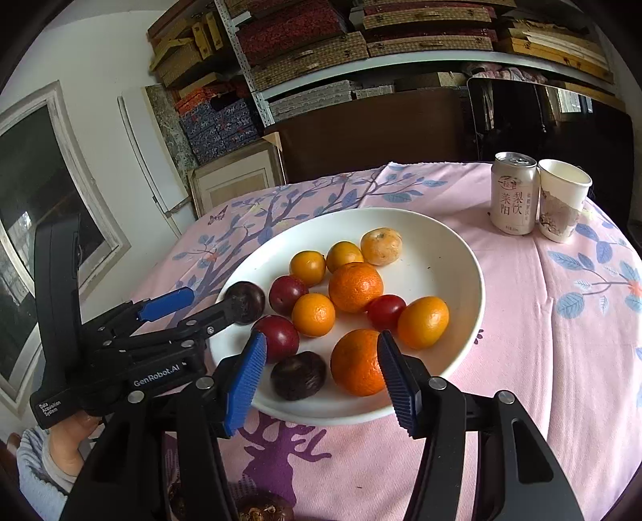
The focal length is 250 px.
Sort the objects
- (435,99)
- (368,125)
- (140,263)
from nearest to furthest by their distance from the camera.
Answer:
(435,99) < (368,125) < (140,263)

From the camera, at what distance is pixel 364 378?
13.8cm

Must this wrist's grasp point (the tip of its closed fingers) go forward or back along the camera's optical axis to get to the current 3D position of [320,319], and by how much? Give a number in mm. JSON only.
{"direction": "forward", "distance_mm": 66}

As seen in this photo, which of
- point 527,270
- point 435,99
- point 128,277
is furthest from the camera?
point 128,277

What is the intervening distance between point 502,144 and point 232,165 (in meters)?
1.257

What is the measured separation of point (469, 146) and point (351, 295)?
0.979 meters

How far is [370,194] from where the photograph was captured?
389 millimetres

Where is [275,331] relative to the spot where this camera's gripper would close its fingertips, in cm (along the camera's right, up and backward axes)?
(-3.7, -0.8, -5.6)

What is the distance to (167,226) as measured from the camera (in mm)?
1240

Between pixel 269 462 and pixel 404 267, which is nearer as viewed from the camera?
pixel 269 462

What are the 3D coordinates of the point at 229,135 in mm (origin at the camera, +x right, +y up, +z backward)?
(-527, 781, -1174)

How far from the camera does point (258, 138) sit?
1154mm

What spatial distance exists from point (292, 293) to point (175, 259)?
36.9 cm

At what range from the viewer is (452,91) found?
67.0 centimetres

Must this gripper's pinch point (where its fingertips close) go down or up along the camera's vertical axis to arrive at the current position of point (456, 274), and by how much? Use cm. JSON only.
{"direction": "up", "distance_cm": 3.6}

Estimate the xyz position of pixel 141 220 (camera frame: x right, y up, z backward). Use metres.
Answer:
(-1.002, 0.294, -1.076)

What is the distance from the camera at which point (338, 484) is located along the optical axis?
118mm

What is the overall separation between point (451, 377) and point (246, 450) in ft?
0.547

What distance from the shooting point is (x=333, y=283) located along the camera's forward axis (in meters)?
0.206

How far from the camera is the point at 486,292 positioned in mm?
193

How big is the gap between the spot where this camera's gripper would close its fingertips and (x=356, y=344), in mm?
28

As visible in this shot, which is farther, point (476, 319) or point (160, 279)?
point (160, 279)

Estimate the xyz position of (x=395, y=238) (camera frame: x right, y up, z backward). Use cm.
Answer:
(7.2, 3.4, -23.7)

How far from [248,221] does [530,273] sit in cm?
46.6

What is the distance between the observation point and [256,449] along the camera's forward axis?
0.492ft

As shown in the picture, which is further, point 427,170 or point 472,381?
point 427,170

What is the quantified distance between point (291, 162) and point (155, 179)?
812mm
